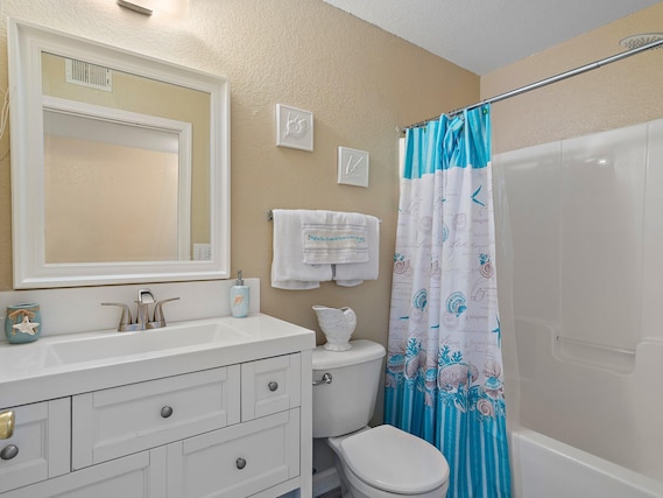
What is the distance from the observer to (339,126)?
6.05 feet

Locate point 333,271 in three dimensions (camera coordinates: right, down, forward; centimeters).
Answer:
(1, 10, 175)

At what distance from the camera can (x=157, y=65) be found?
1.38 meters

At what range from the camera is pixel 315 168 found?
5.79 ft

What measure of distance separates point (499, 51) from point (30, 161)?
2349 mm

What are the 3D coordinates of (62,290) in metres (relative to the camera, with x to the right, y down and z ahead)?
(-0.86, 0.13, 1.22)

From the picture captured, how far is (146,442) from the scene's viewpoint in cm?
96

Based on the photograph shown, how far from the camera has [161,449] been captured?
3.22 feet

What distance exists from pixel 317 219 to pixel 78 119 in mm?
929

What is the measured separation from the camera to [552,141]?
2009mm

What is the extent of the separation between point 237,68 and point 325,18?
1.89 feet

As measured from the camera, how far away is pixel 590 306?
70.7 inches

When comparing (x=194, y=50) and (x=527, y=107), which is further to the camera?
(x=527, y=107)

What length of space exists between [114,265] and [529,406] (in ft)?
6.82

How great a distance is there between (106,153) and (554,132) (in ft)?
7.28

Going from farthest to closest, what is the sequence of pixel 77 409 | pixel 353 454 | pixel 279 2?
pixel 279 2 → pixel 353 454 → pixel 77 409

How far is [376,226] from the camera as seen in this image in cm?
188

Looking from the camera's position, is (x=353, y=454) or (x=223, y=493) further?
(x=353, y=454)

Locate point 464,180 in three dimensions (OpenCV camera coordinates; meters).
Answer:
(0.60, -0.31, 1.64)

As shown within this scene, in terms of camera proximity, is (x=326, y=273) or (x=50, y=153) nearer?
(x=50, y=153)

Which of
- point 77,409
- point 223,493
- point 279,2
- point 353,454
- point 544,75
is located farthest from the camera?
point 544,75

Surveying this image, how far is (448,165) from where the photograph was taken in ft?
5.62

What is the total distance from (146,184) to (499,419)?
1.68 metres
